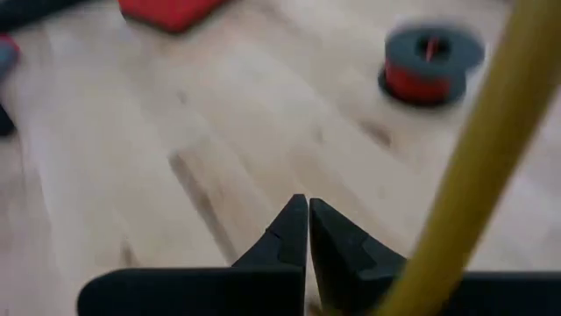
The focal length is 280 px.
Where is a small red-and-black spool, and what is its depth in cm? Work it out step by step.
Pixel: (431, 64)
Opposite edges: (385, 56), (467, 71)
Span in the image = √((467 − 385)² + (71 − 56)²) = 83 px
True span ≈ 5.5 cm
Depth = focal length × true span / span in the image = 280 × 5.5 / 83 = 18.6 cm
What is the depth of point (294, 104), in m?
0.235
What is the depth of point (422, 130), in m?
0.205
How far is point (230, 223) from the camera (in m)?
0.183
